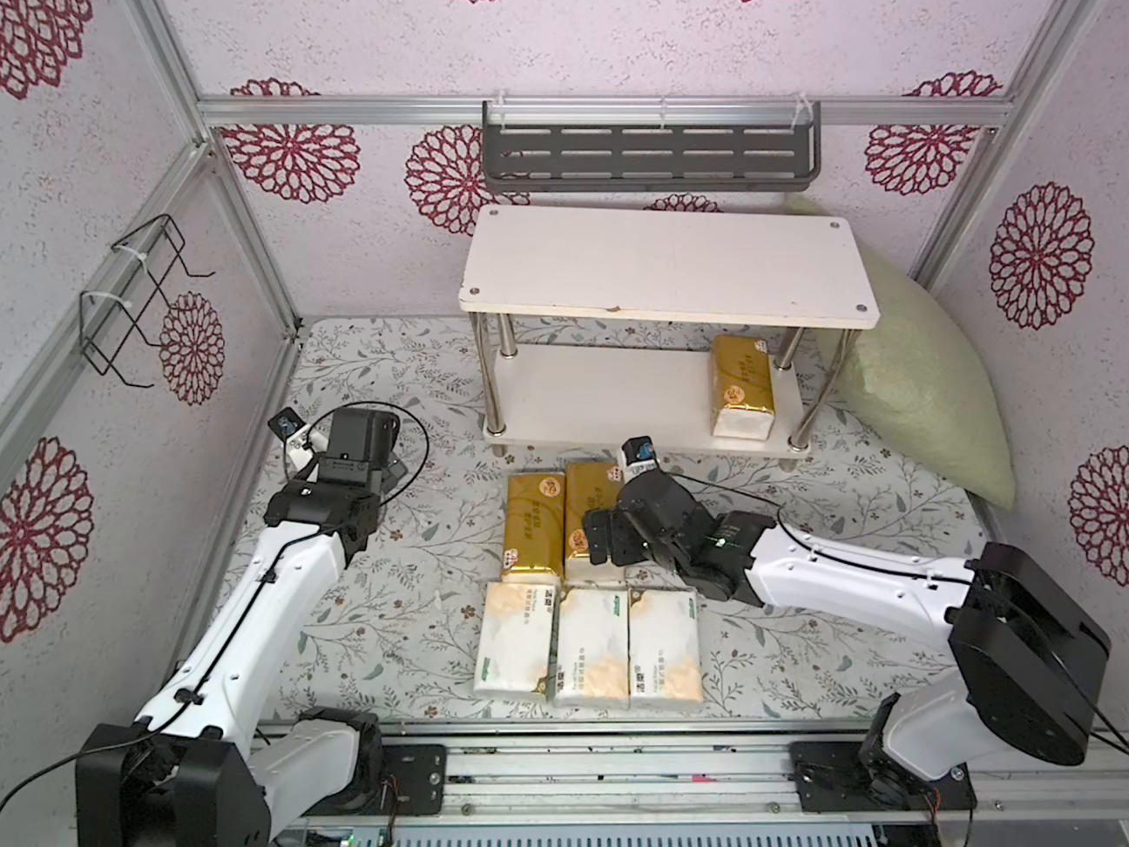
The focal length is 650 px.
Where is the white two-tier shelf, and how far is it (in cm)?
(806, 267), 81.3 cm
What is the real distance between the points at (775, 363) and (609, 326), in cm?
31.6
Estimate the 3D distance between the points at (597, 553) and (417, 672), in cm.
28.8
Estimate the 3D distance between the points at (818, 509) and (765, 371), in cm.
22.5
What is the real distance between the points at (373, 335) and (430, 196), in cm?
29.7
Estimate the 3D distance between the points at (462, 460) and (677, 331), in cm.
47.4
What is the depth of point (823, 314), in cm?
76.3
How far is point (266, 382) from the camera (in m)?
1.215
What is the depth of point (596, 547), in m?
0.776
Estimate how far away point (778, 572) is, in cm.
57.0
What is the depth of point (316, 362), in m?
1.184
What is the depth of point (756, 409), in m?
0.931
